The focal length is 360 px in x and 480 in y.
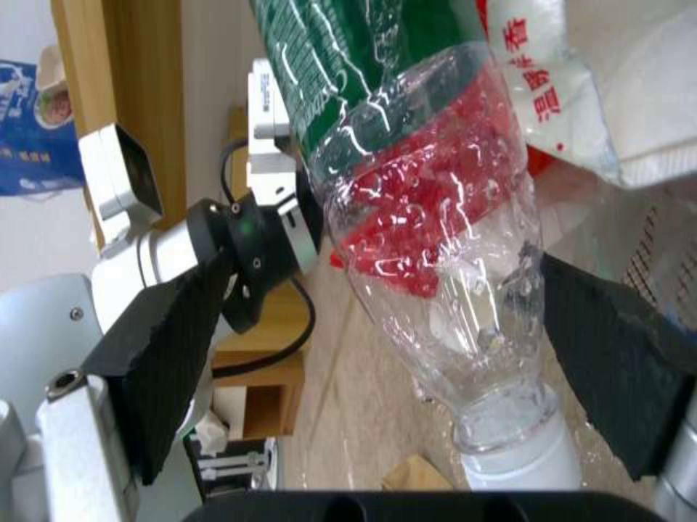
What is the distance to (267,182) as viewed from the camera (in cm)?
20.8

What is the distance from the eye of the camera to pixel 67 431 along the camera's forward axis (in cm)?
6.7

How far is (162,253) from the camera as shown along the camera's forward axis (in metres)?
0.23

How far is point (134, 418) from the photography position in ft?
0.26

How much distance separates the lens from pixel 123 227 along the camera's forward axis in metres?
0.24

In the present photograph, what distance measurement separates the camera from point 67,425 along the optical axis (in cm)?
6.8

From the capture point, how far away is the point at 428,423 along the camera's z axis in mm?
702

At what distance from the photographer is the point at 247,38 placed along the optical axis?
1.22 meters
